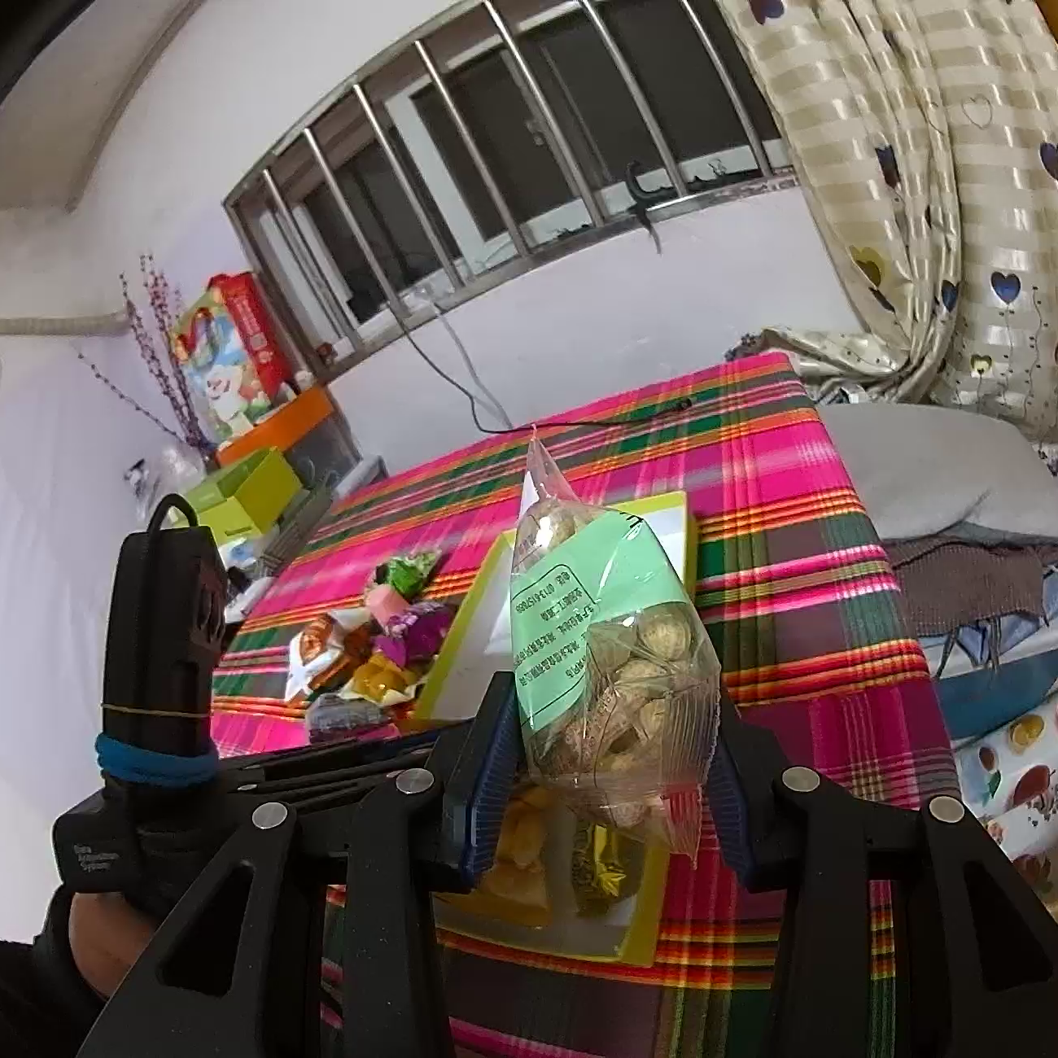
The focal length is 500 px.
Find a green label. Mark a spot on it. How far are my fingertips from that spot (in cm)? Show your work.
Where the fingertips would meet: pixel (607, 691), depth ≈ 12.9 cm
Green label: pixel (611, 570), depth ≈ 11.7 cm
Forward = object depth − fingertip depth = 11.7 − 12.9 = -1.2 cm
Right of the fingertips ≈ 0.1 cm
Down from the fingertips ≈ -3.3 cm
Distance = √(forward² + right² + down²) = √((-1.2)² + 0.1² + (-3.3)²) = 3.5 cm
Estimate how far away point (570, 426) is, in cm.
61.9
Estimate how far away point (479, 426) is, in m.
0.94
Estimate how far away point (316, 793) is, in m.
0.11
